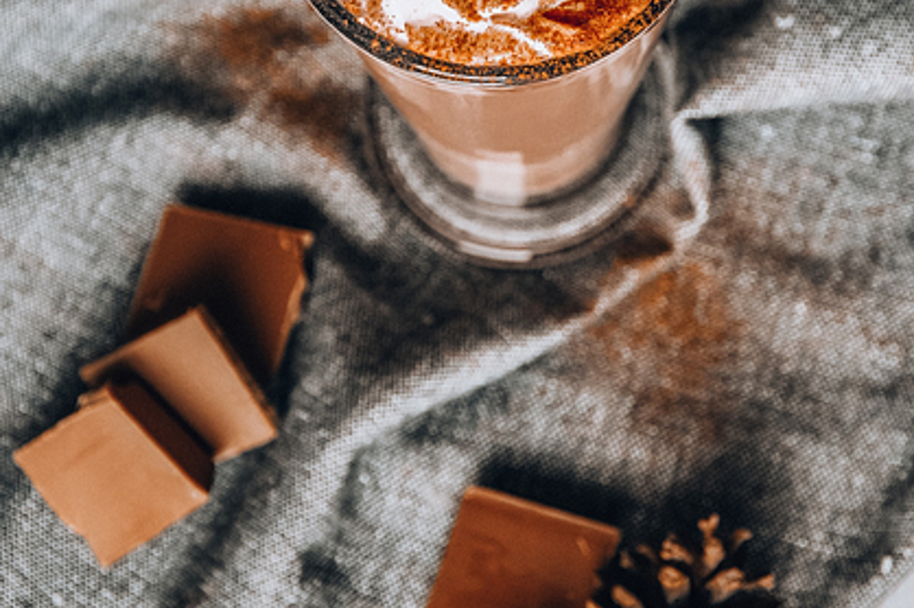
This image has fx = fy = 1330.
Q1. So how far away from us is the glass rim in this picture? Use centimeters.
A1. 21.7cm

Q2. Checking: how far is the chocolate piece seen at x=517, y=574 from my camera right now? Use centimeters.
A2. 30.6cm

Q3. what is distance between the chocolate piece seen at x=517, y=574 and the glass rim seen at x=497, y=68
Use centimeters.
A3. 13.9cm

